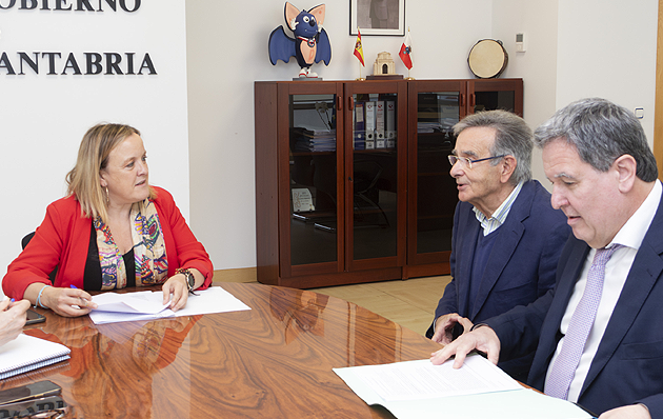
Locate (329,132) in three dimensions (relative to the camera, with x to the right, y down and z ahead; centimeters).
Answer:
(-2, -58, 578)

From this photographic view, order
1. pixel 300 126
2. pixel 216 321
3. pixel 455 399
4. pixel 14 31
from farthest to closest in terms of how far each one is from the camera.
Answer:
1. pixel 300 126
2. pixel 14 31
3. pixel 216 321
4. pixel 455 399

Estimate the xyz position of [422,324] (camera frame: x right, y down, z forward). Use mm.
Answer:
(576, 736, 4907)

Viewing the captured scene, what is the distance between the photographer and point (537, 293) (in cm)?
243

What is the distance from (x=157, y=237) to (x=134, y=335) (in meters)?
0.79

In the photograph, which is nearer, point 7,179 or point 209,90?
point 7,179

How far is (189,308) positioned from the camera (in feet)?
7.58

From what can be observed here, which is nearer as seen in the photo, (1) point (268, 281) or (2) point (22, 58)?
(2) point (22, 58)

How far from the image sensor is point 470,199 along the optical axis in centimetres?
253

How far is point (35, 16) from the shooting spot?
398 centimetres

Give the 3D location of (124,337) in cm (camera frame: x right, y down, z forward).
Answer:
(-56, 35, 201)

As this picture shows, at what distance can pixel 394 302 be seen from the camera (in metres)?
5.49

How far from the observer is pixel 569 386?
1755mm

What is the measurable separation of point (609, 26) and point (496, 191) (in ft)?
14.1

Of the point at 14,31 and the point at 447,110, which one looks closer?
the point at 14,31

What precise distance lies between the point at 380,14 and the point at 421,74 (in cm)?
61

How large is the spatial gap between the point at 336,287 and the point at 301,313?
3719 mm

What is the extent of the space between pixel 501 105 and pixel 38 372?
207 inches

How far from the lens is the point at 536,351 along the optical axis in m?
2.07

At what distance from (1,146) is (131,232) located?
1.65 m

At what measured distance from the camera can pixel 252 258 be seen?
6.08 metres

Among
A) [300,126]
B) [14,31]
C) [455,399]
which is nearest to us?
[455,399]

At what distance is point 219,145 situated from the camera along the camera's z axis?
19.1 ft
